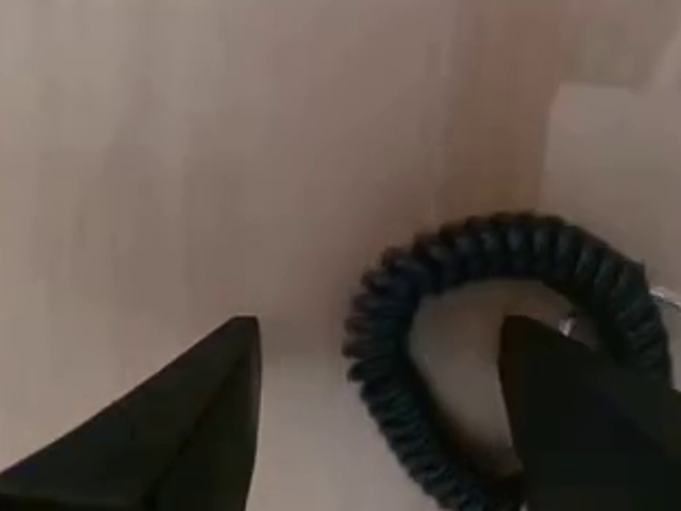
> Give the depth of the spot at pixel (275, 305) relative to the camera. Report lengths in cm.
10.9 cm.
> If I'm looking through this camera, how far away is the spot at pixel (140, 405)? Report lengths in cm.
It's 7.4 cm away.
> Compute the depth of the spot at pixel (531, 394) in camera coordinates. Report lengths in cm.
9.5 cm or so.
> Give an estimate of the distance between the spot at pixel (349, 403) and the spot at pixel (531, 394). Report lengths in cm.
Somewhere around 3.1 cm.
> Measure the spot at pixel (275, 305) to the spot at pixel (460, 429), straight line. Report lengths in cm.
Around 3.6 cm.
